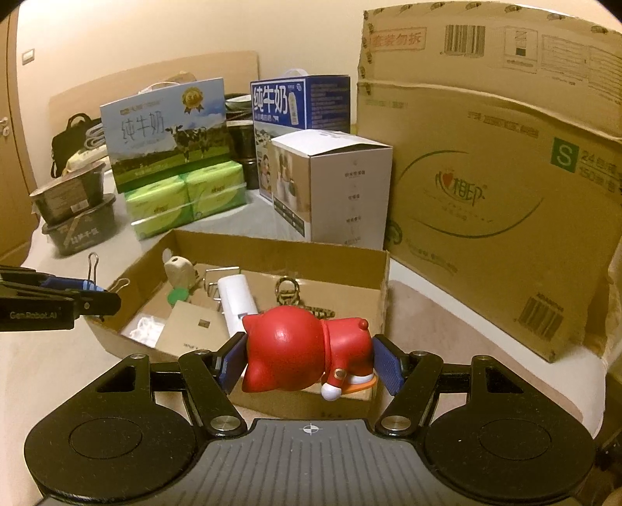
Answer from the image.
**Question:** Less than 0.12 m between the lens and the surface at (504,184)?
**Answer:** No.

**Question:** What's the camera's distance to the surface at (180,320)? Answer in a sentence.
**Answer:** It's about 0.31 m away.

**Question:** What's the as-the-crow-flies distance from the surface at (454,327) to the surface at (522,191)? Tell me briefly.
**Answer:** About 0.19 m.

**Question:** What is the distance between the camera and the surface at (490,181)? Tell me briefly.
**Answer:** Looks like 0.27 m.

